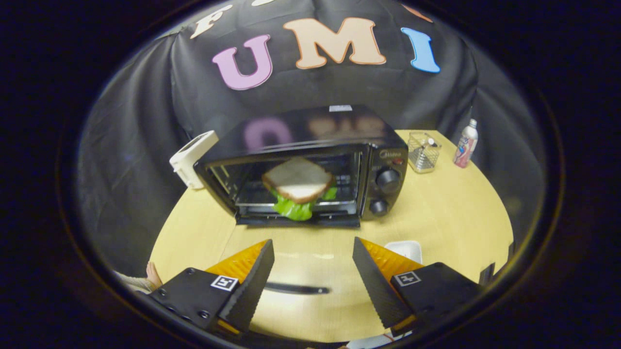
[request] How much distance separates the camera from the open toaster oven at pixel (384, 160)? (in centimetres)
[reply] 19.3 centimetres
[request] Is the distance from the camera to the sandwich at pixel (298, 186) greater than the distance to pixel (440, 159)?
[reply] nope
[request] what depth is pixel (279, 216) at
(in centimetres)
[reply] 31.1 centimetres
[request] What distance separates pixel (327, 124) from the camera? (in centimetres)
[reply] 24.7 centimetres
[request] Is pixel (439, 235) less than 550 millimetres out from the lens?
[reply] yep
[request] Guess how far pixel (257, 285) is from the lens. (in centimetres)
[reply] 8.2 centimetres
